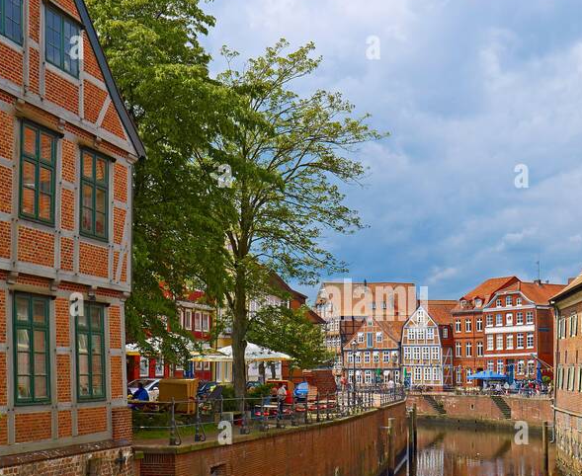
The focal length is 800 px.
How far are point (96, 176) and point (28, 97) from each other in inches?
88.0

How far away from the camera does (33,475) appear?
1143 centimetres

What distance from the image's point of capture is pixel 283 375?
133ft

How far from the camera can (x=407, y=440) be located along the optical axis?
53.0m

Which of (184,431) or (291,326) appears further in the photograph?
(291,326)

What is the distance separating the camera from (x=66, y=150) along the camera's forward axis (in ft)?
44.7

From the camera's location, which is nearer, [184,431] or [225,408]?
[184,431]

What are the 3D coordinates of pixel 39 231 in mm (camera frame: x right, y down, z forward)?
(-3728, -47, 12543)

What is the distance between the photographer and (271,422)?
2114 centimetres

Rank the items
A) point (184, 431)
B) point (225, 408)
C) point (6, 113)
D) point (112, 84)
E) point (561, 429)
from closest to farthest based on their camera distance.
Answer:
point (6, 113)
point (112, 84)
point (184, 431)
point (225, 408)
point (561, 429)

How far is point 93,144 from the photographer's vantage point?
47.0 feet

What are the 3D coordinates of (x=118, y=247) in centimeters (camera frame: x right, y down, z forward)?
(-306, 21, 1486)

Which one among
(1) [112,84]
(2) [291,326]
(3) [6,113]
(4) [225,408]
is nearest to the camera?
(3) [6,113]

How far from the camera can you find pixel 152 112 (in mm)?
19448

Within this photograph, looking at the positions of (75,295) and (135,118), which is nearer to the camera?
(75,295)

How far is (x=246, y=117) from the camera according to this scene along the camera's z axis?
26.0 metres

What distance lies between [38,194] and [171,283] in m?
7.54

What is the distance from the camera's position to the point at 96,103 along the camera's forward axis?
14.6m

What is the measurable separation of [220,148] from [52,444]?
44.3 feet

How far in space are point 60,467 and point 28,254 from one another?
3.20 metres

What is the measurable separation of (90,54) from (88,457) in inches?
269

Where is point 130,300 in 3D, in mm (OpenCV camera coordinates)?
(-3619, 1475, 18709)

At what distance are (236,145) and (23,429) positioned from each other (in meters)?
16.5
